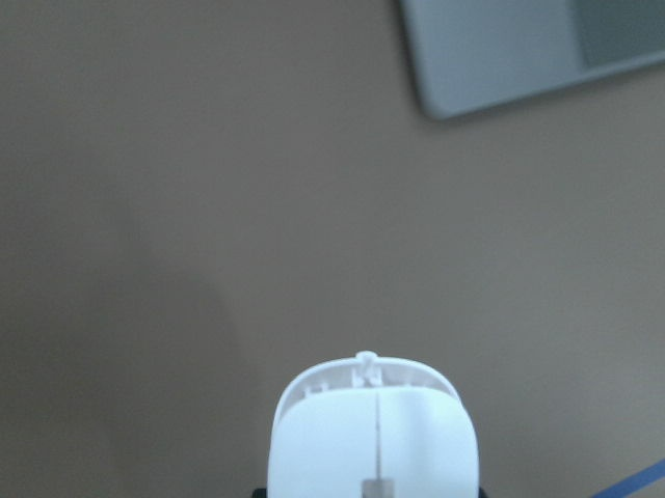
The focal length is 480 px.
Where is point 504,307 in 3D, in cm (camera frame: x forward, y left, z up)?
(26.7, -9.5, -3.1)

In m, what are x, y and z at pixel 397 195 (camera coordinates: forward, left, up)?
(0.247, -0.033, 0.028)

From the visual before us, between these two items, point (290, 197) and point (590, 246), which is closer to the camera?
point (290, 197)

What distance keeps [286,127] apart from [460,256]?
11.3 centimetres

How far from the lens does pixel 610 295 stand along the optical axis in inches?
10.93

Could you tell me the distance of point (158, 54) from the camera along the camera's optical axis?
22.4 centimetres

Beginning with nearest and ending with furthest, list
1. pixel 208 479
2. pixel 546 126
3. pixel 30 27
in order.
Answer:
pixel 30 27, pixel 208 479, pixel 546 126

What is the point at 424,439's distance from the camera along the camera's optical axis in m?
0.122

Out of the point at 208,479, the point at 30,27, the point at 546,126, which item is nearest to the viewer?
the point at 30,27

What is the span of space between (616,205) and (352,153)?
0.159 meters

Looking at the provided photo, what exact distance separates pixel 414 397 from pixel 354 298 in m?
0.126

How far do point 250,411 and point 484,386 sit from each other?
0.418ft

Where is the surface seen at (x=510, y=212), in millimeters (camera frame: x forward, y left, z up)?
(263, -97, 21)

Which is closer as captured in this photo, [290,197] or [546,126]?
[290,197]

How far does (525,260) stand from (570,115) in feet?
0.274

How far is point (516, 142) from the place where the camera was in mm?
258

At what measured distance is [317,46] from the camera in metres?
0.235

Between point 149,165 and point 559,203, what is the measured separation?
21.7cm

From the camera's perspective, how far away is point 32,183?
0.712 ft

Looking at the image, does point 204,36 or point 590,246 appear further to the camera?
point 590,246

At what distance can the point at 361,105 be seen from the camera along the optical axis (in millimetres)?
241

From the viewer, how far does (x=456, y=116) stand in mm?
251

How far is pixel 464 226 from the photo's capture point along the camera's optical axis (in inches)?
10.14
